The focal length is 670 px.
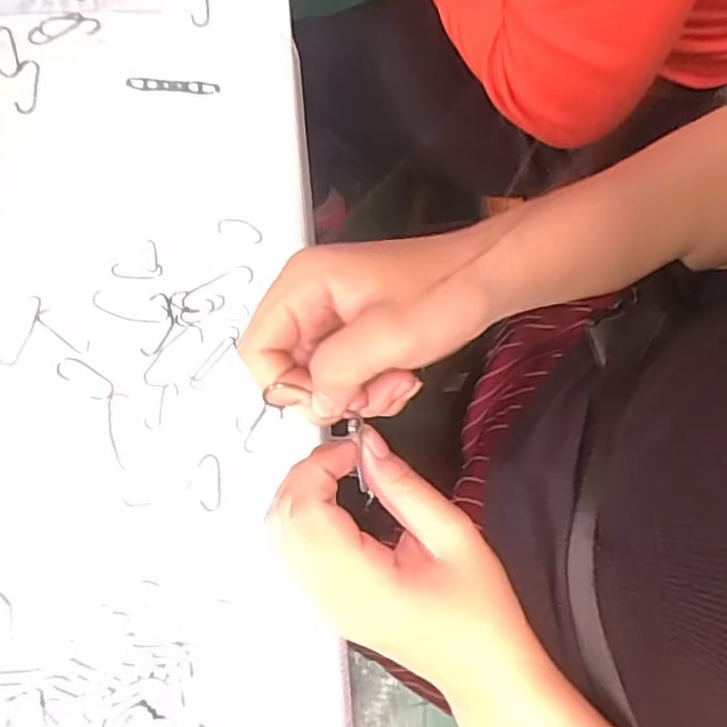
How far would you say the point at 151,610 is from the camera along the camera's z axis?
388 mm

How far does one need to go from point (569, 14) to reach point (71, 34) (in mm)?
356

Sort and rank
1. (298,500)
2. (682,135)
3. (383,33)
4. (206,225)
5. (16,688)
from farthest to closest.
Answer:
(383,33) > (206,225) > (16,688) > (682,135) > (298,500)

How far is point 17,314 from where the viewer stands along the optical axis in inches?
16.95

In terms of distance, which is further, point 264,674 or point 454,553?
point 264,674

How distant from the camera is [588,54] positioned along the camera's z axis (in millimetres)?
347

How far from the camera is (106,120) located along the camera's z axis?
47.1 cm

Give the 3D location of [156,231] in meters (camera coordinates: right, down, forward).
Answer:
(-0.139, -0.088, 0.448)

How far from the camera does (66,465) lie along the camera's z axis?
410mm

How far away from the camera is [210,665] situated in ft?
1.247

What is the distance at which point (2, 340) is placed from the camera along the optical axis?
42.5cm

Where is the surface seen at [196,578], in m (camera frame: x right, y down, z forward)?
(-0.098, 0.127, 0.393)

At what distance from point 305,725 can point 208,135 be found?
382mm

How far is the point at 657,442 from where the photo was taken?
0.238 meters

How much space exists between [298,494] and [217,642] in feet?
0.642

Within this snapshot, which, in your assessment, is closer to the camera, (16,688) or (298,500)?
(298,500)

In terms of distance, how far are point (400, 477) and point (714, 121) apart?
0.224 meters

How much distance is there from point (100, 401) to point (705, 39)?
0.452 m

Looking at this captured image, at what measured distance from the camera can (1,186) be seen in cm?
45.5

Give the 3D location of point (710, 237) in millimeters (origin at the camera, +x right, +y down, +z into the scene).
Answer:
(154, -56, 297)

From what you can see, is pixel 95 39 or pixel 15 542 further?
pixel 95 39

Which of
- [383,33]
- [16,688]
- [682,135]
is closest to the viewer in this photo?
[682,135]

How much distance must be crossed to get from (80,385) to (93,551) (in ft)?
0.335
